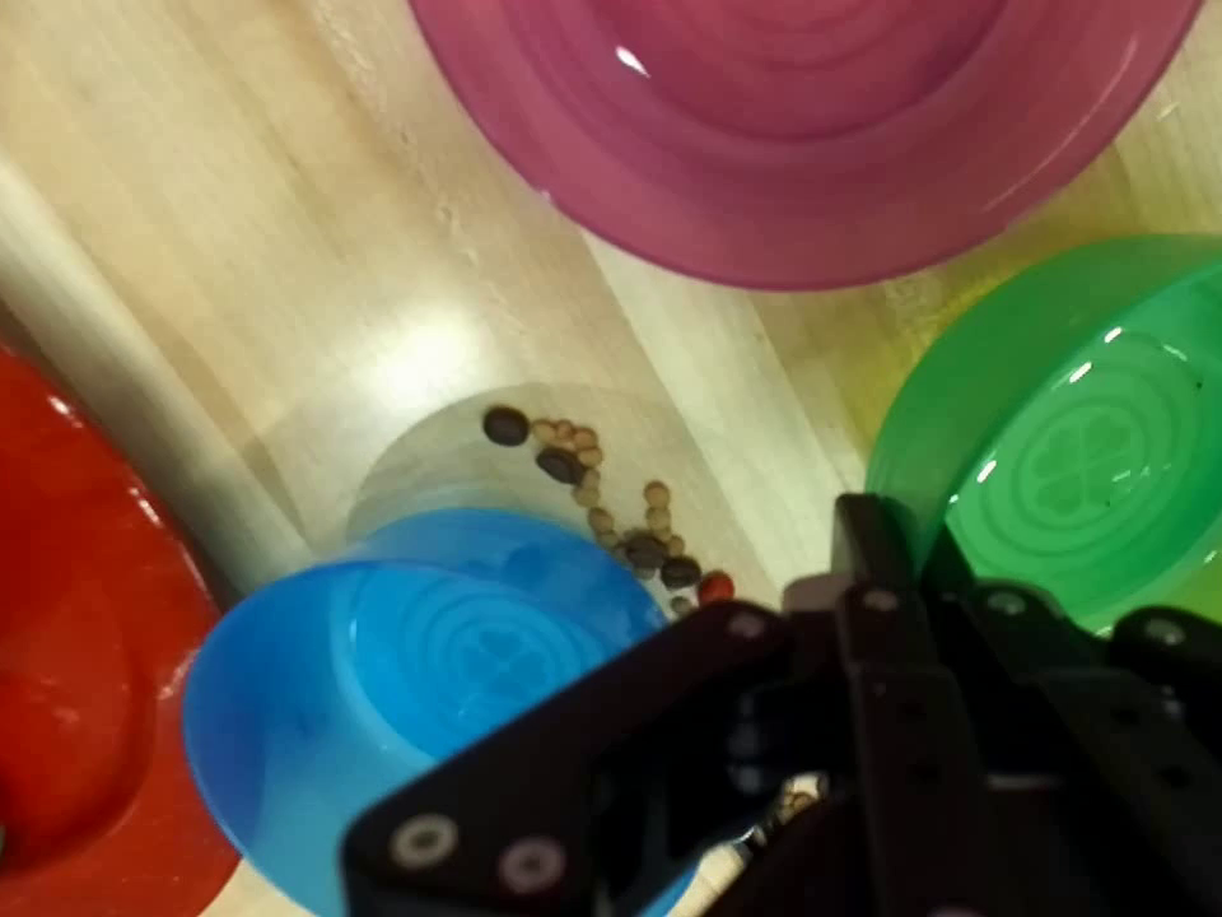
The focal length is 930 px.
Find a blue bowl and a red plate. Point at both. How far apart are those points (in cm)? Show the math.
Blue bowl: at (386, 653), depth ≈ 24.4 cm
Red plate: at (57, 583), depth ≈ 24.7 cm
Difference in the image plane ≈ 8.9 cm
Depth difference = 24.7 - 24.4 = 0.3 cm
Distance = √(difference in the image plane² + depth difference²) = √(8.9² + 0.3²) = 8.9 cm
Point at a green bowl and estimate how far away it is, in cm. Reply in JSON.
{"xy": [1212, 428], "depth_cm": 20.4}
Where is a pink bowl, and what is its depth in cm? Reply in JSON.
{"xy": [793, 144], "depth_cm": 18.3}
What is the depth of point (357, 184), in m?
0.19
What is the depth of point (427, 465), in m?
0.22
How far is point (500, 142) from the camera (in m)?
0.14
